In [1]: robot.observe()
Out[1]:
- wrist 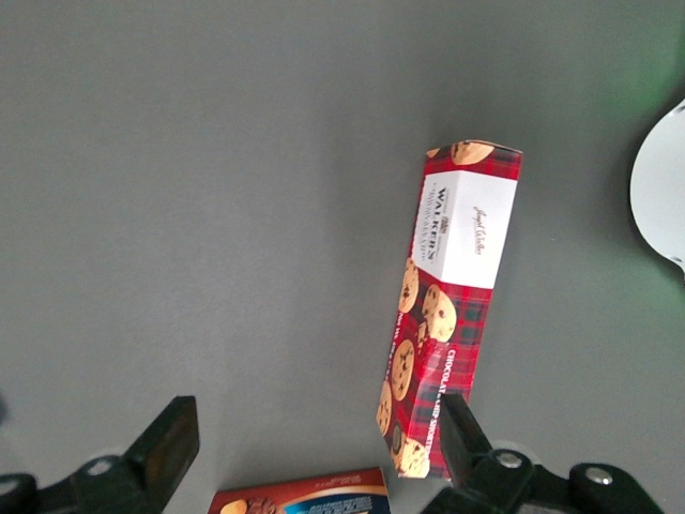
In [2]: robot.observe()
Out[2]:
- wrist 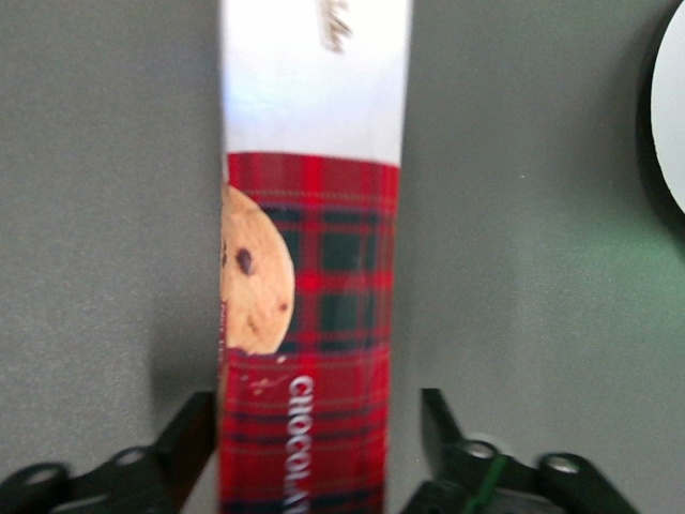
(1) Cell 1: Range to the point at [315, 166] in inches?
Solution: 13.4 in
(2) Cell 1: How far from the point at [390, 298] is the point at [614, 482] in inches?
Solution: 10.7 in
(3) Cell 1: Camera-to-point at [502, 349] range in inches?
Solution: 14.8 in
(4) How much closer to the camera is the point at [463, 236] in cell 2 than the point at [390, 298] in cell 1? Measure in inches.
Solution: 6.7 in
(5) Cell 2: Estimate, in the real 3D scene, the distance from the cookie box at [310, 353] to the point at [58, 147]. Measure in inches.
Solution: 4.7 in
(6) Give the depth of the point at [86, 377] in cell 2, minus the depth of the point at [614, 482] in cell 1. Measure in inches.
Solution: 2.5 in
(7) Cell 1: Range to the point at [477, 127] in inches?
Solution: 13.5 in
